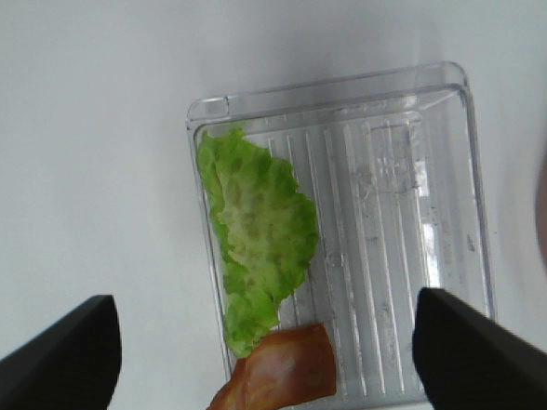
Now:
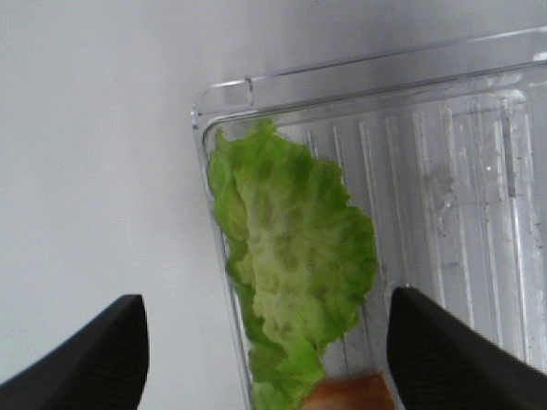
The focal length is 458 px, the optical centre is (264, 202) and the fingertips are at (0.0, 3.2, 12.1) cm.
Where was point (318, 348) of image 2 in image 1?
[274, 301]
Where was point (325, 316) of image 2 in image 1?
[279, 276]
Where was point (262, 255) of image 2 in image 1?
[233, 226]
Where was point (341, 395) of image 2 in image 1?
[292, 341]
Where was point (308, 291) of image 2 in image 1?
[267, 256]
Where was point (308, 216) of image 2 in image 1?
[268, 199]
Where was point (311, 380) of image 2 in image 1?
[268, 326]
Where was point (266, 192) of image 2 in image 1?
[237, 181]
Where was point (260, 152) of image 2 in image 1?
[232, 151]
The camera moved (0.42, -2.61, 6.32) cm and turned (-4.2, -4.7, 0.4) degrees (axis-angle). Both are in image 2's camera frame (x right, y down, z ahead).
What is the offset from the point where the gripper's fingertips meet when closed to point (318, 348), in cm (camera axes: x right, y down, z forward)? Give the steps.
Match in image 1: (274, 301)
Lens distortion: small
Without the rotation = (274, 301) rotated by (4.2, 4.7, -0.4) degrees = (312, 267)
Shift in y = 267 - 348 = -81 px
Pixels from centre = 267 - 202 = 65 px
Depth = (focal length · move down - pixels from centre · move ahead) / shift = (458 · (-2.61) - 65 · 6.32) / (-81) = (-1195.38 - 410.8) / (-81) = -1606.18 / (-81) = 19.8 cm
Right of the camera = (x - centre x) · depth / focal length = (318 - 264) · 19.8 / 458 = 2.3 cm
Down from the camera = (y - centre y) · depth / focal length = (348 - 202) · 19.8 / 458 = 6.3 cm
From the fingertips = (right, down, depth) - fingertips = (2.3, 6.3, 19.8) - (0.0, 3.2, 12.1) = (2.3, 3.1, 7.7) cm
Would the fingertips close on that exact spot? no
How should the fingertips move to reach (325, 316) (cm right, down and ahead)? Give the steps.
Match in image 1: (279, 276)
Lens distortion: small
Without the rotation = (279, 276) rotated by (4.2, 4.7, -0.4) degrees = (317, 242)
Shift in y = 242 - 316 = -74 px
Pixels from centre = 242 - 202 = 40 px
Depth = (focal length · move down - pixels from centre · move ahead) / shift = (458 · (-2.61) - 40 · 6.32) / (-74) = (-1195.38 - 252.8) / (-74) = -1448.18 / (-74) = 19.6 cm
Right of the camera = (x - centre x) · depth / focal length = (325 - 264) · 19.6 / 458 = 2.6 cm
Down from the camera = (y - centre y) · depth / focal length = (316 - 202) · 19.6 / 458 = 4.9 cm
From the fingertips = (right, down, depth) - fingertips = (2.6, 4.9, 19.6) - (0.0, 3.2, 12.1) = (2.6, 1.7, 7.5) cm
Would the fingertips close on that exact spot? no
